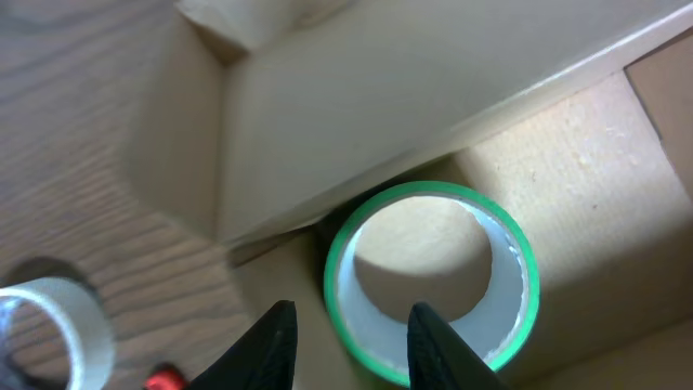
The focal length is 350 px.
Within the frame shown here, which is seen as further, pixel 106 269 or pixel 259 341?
pixel 106 269

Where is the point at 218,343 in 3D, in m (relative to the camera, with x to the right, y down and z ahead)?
(-0.081, 0.092, 0.217)

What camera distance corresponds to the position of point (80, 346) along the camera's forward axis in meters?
0.206

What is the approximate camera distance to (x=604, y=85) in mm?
193

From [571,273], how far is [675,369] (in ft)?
0.183

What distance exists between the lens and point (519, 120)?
196 mm

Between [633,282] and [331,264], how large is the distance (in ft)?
0.540

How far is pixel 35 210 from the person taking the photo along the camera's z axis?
23.7cm

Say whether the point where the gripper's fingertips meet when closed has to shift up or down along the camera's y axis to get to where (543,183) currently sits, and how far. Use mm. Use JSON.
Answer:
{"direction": "up", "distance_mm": 40}

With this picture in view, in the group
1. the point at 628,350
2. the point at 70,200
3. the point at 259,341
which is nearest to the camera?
the point at 259,341

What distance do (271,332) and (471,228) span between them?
6.05 inches

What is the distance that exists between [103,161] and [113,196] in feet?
0.081

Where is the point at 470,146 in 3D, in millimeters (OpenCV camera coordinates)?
(70, -28, 203)

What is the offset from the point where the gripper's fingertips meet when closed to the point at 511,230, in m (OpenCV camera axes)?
(0.073, -0.018, 0.060)

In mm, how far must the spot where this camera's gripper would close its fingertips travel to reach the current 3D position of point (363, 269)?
114

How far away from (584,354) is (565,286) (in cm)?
3.8

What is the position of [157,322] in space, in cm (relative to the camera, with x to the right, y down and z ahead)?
(-12.3, 8.1, 22.3)

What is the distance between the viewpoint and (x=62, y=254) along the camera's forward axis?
23.3 cm

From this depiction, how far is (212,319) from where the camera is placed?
219mm

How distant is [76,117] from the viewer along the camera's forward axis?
0.778ft

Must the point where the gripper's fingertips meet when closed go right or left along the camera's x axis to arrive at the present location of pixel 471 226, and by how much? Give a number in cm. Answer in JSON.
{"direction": "right", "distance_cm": 7.1}

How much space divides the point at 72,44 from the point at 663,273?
0.391 meters

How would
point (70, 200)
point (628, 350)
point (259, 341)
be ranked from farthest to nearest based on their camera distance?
1. point (70, 200)
2. point (628, 350)
3. point (259, 341)

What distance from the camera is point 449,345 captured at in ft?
0.227

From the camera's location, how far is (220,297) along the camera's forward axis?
0.717 ft

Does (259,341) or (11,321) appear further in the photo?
(11,321)
